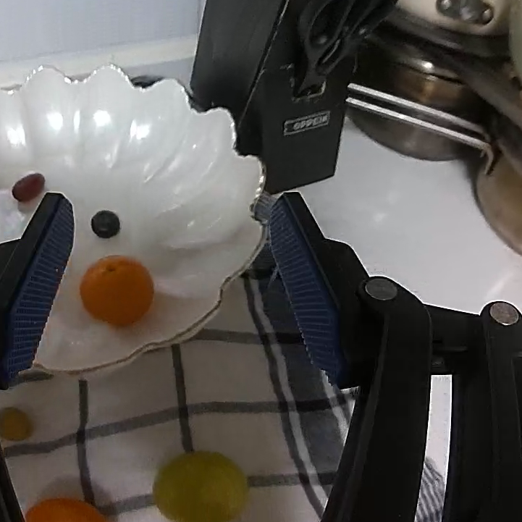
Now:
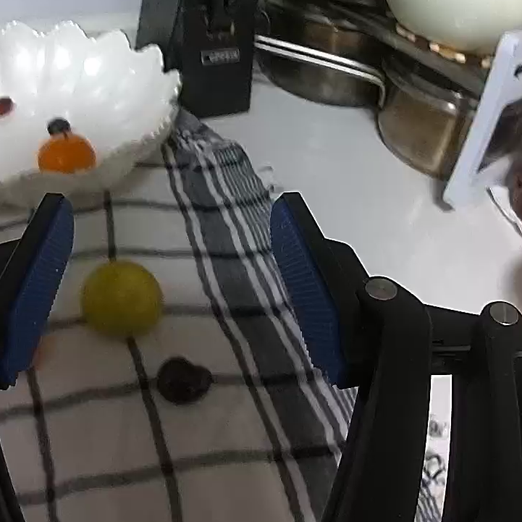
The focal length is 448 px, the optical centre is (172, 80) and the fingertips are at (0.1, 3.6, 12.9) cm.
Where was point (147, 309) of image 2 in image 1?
[233, 511]
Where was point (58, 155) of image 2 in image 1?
[110, 300]
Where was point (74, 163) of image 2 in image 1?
[131, 317]
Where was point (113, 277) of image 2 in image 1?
[194, 487]
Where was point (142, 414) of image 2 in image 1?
out of view
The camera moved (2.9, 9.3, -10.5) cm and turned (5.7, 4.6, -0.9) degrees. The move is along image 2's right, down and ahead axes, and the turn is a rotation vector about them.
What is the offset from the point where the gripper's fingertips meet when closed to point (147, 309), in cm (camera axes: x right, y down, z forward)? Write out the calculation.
Same point in image 1: (233, 511)
Lens distortion: too large to triangulate
Depth ≈ 22.4 cm
Right of the camera ≈ -1.4 cm
Down from the camera ≈ 12.6 cm
From the fingertips = (right, down, depth) − fingertips = (-1.4, 12.6, 22.4) − (0.1, 3.6, 12.9) = (-1.5, 9.0, 9.5) cm
Between the fingers? no
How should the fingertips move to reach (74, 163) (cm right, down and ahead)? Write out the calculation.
Same point in image 1: (131, 317)
Lens distortion: noticeable, but triangulation still works here
Without the rotation = (131, 317) rotated by (-5.7, -4.6, 0.9) degrees = (86, 380)
Disparity in y = 380 − 163 = 217 px
Pixels from centre = 380 − 80 = 300 px
Depth = (focal length × move down − pixels from centre × move ahead) ÷ disparity = (448 × 9.3 − 300 × (-10.5)) ÷ 217 = (4166.4 − (-3150)) ÷ 217 = 7316.4 ÷ 217 = 33.7 cm
Right of the camera ≈ -7.6 cm
Down from the camera ≈ 6.4 cm
From the fingertips = (right, down, depth) − fingertips = (-7.6, 6.4, 33.7) − (0.1, 3.6, 12.9) = (-7.7, 2.8, 20.8) cm
Between the fingers? no
